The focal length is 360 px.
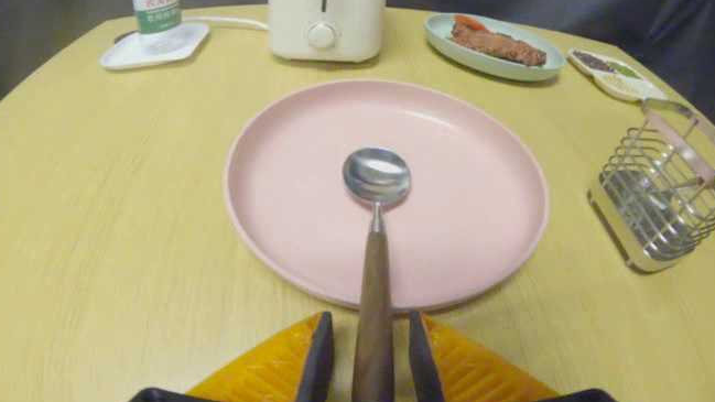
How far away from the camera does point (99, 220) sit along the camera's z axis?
198mm

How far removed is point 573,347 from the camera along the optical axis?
0.16 meters

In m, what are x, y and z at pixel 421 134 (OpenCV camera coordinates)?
(0.050, -0.059, 0.276)

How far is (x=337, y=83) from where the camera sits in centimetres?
27.5

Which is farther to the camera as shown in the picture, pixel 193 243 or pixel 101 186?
pixel 101 186

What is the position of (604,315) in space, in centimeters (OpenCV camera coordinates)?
(15.0, 8.6, 17.6)

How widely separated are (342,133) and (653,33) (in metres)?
0.99

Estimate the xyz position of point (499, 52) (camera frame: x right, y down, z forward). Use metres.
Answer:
(0.168, -0.202, 0.372)

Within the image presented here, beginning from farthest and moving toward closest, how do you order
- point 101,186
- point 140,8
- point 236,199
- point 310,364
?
point 140,8 → point 101,186 → point 236,199 → point 310,364

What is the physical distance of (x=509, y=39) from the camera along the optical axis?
15.40 inches

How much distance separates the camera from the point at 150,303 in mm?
166

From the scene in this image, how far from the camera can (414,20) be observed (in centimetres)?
52.9

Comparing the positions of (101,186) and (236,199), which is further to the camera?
(101,186)

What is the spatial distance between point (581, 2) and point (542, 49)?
390mm

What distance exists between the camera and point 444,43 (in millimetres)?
391

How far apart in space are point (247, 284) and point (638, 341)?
0.24 metres

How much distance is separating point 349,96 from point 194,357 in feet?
0.79

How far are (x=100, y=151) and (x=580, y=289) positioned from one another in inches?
14.78

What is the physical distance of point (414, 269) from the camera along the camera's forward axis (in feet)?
0.63

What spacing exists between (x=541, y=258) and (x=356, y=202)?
0.13m

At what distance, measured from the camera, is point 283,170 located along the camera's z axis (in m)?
0.24

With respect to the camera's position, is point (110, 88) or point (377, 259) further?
point (110, 88)

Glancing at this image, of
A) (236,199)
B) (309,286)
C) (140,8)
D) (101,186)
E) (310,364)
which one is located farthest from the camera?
(140,8)
